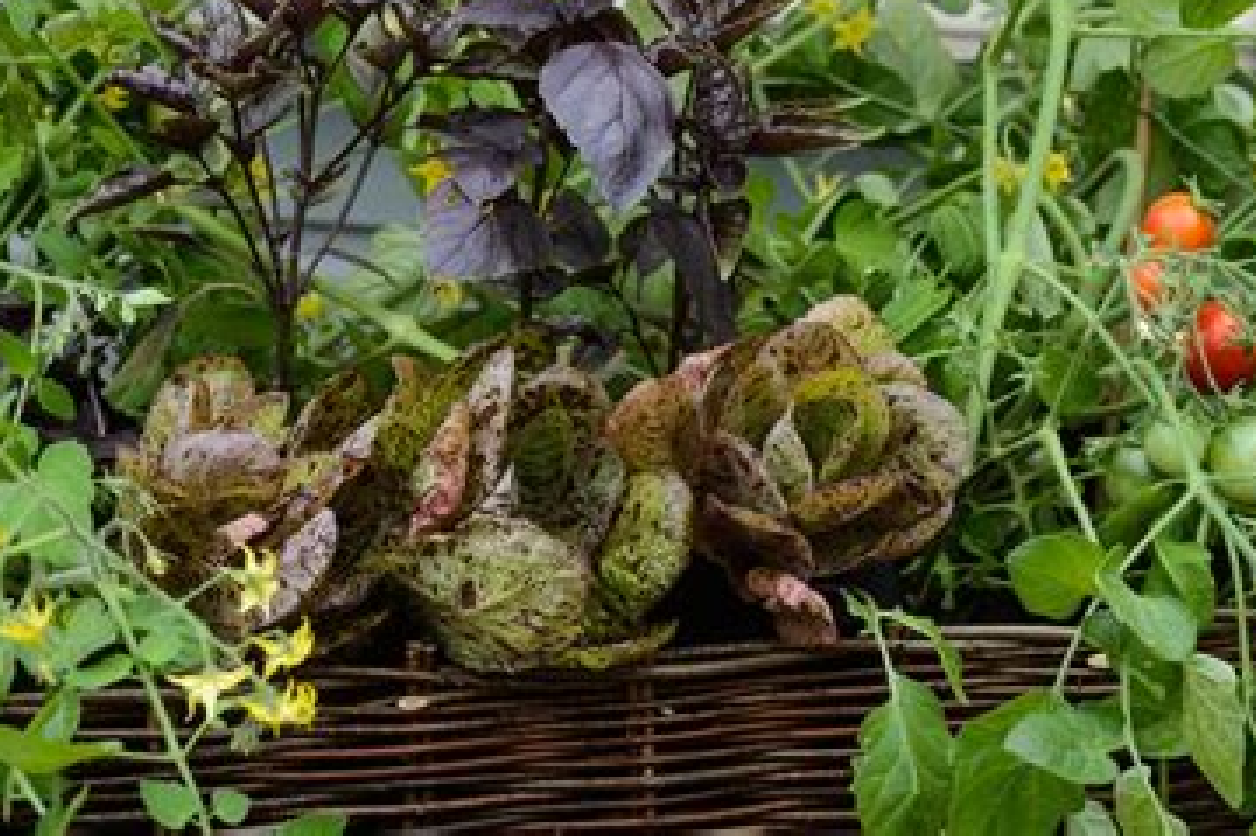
The thin green stalk located at (1023, 208) appears at a camera distance of 1.64 metres.
The tomato cluster is at a depth of 1.59 metres.
The z-distance from the camera to the red-tinged lettuce located at (802, 456) is 1.47 metres.
The image puts pixel (502, 155) at a depth of 1.51 metres.
The unripe green tomato located at (1250, 459) has a depth from the camera of 1.49 metres.
Measured in 3D, the distance from the thin green stalk located at (1023, 208) to the tomato cluster located at (1215, 320) is 0.10 metres.
